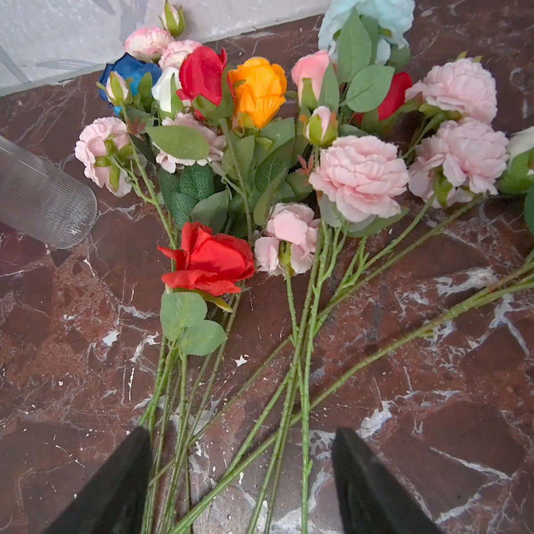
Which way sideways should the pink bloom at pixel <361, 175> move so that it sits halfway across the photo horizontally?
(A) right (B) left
(B)
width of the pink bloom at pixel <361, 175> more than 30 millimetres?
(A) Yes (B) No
(A)
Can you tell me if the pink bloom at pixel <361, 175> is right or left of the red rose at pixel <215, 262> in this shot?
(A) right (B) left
(A)
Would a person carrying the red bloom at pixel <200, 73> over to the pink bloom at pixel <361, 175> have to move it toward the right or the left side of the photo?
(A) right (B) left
(A)
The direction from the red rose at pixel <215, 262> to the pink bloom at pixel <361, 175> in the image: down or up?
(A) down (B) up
(B)
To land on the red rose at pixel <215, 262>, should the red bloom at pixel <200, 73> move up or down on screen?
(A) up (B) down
(B)
